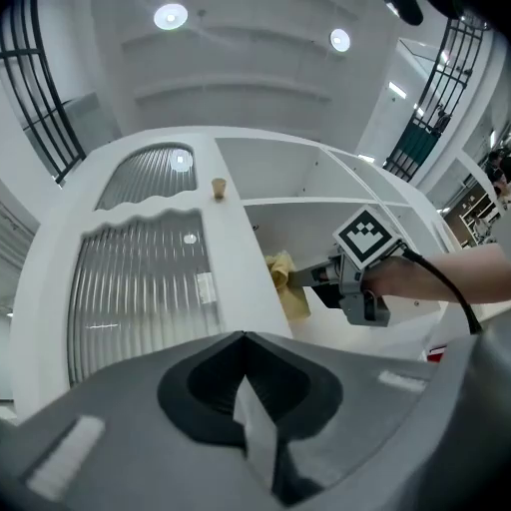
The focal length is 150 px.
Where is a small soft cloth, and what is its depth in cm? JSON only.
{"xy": [294, 303], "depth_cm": 27.6}
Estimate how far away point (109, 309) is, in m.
0.120
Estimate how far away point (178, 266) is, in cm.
15.4
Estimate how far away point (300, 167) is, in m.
0.506
